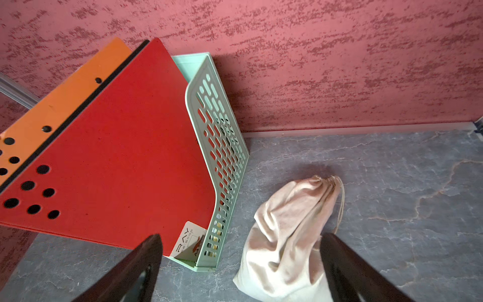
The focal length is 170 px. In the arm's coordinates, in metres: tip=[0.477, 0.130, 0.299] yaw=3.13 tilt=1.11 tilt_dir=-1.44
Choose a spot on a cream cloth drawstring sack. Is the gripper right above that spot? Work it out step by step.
Cream cloth drawstring sack: at (280, 273)
Where the gripper would land: (274, 265)
Error right in the picture: about 0.008 m
Error up in the picture: about -0.008 m
Picture right, in the arm's axes = (cos(yaw), sin(yaw)) = (cos(3.13), sin(3.13)) = (-1.000, 0.012)
Picture up, in the arm's axes = (-sin(yaw), cos(yaw)) = (-0.012, -1.000)
Move = error right * picture right + error up * picture up = 0.008 * (-1.000, 0.012) + (-0.008) * (-0.012, -1.000) = (-0.008, 0.008) m
Target = tip + move = (0.477, 0.130) + (-0.008, 0.008) = (0.469, 0.138) m
Length of the move = sqrt((-0.008)^2 + 0.008^2) = 0.011 m
Lined up (within 0.02 m)? 0.011 < 0.02, so yes
